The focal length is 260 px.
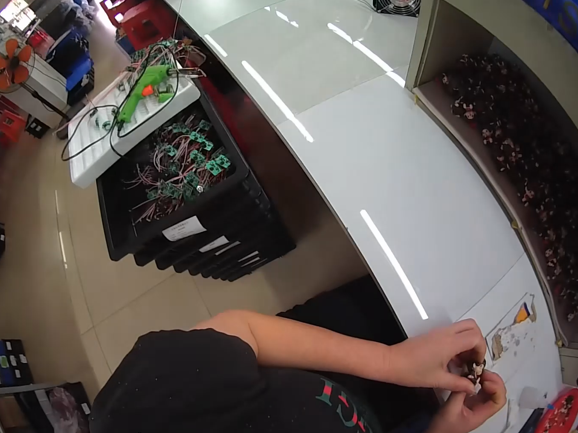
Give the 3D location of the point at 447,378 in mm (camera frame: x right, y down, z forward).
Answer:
(187, 178, 215)

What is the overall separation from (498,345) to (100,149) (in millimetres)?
822

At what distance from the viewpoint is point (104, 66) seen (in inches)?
64.51

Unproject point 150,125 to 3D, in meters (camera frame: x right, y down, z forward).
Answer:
(-0.276, -0.190, 0.458)

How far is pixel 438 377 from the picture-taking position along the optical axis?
0.219 meters

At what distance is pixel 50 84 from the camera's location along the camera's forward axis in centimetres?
126.2

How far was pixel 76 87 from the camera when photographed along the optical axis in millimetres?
1584

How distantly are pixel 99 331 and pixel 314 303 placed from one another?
141.6 cm

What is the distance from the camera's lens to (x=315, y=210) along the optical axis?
1.015 meters

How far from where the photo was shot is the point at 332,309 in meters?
0.433

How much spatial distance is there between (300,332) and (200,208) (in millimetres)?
266

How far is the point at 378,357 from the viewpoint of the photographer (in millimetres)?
260

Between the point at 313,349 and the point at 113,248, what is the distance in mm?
397

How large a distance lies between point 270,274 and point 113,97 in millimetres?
848

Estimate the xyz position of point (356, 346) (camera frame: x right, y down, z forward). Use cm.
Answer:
(8.4, 15.3, 27.9)

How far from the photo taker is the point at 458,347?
215mm

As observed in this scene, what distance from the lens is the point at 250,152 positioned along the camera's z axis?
112.8 cm
